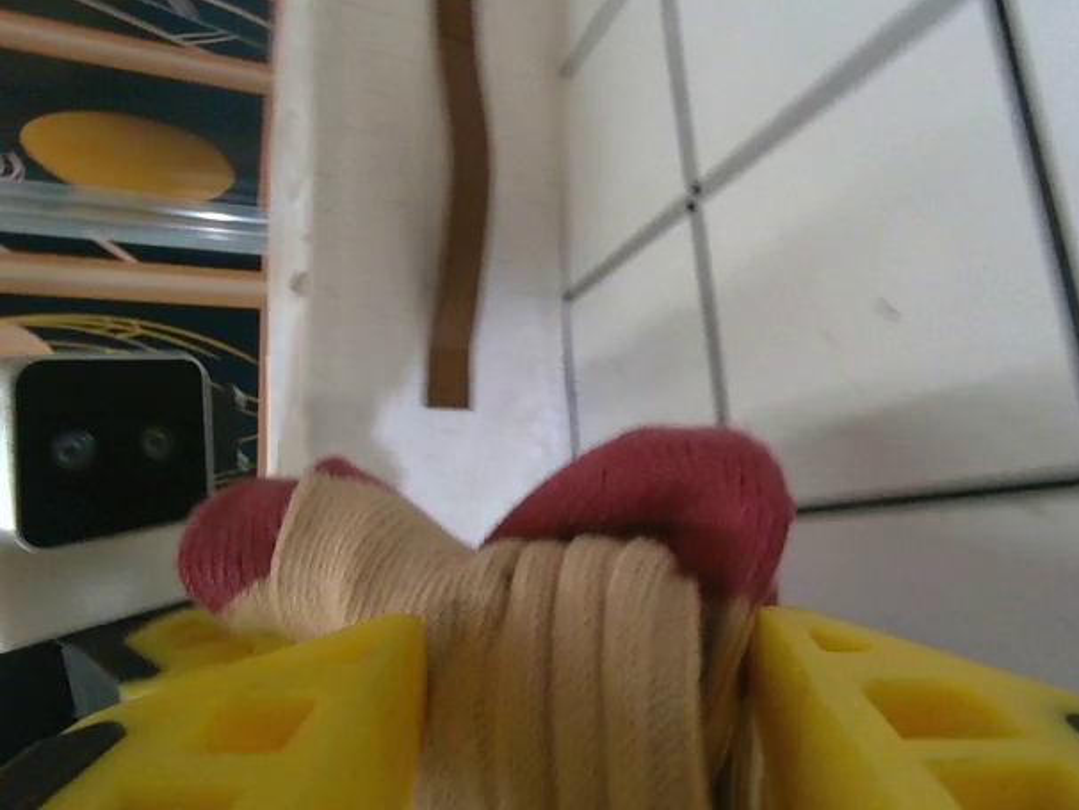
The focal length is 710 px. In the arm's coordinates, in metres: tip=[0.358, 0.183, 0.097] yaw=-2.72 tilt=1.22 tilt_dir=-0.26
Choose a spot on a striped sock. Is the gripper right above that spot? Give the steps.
Striped sock: pixel (570, 652)
Going straight down, the gripper lands at: (1016, 600)
Offset right in the image ≈ 0.008 m (as if seen from straight overhead; perspective puts the point's pixel left of the landing spot)
Offset up in the image ≈ 0.002 m
Image right, in the arm's axes = (cos(yaw), sin(yaw)) = (cos(-2.72), sin(-2.72)) = (-0.912, -0.409)
Image up, in the arm's axes = (-sin(yaw), cos(yaw)) = (0.409, -0.912)
Move = offset right × image right + offset up × image up = 0.008 × (-0.912, -0.409) + 0.002 × (0.409, -0.912) = (-0.006, -0.005) m
New position = tip + move = (0.358, 0.183) + (-0.006, -0.005) = (0.352, 0.178) m
Distance to move = √((-0.006)² + (-0.005)²) = 0.008 m
Lined up (within 0.02 m)? 0.008 < 0.02, so yes
